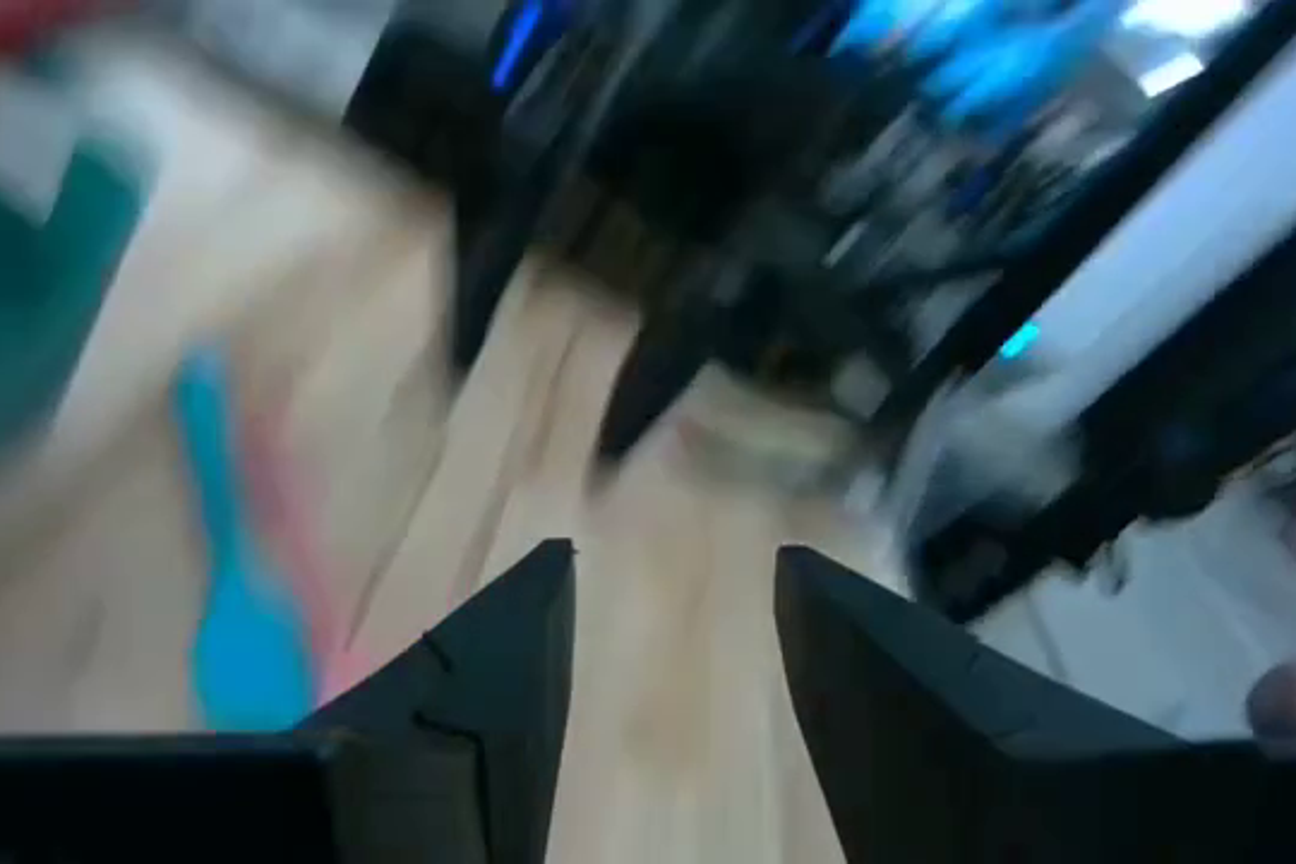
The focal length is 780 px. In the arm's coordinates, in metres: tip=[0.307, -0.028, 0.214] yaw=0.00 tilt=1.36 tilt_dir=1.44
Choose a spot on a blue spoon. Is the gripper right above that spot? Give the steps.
Blue spoon: at (255, 692)
Going straight down, the gripper lands: below the image
Gap right in the image ≈ -0.033 m
Gap up in the image ≈ 0.119 m
Image right, in the arm's axes = (cos(yaw), sin(yaw)) = (cos(0.00), sin(0.00)) = (1.000, 0.000)
Image up, in the arm's axes = (-sin(yaw), cos(yaw)) = (0.000, 1.000)
Move = gap right × image right + gap up × image up = -0.033 × (1.000, 0.000) + 0.119 × (0.000, 1.000) = (-0.033, 0.119) m
Goal = tip + move = (0.307, -0.028) + (-0.033, 0.119) = (0.274, 0.091) m
Distance to move = √((-0.033)² + 0.119²) = 0.123 m
Lined up (within 0.02 m)? 0.123 ≥ 0.02, so no
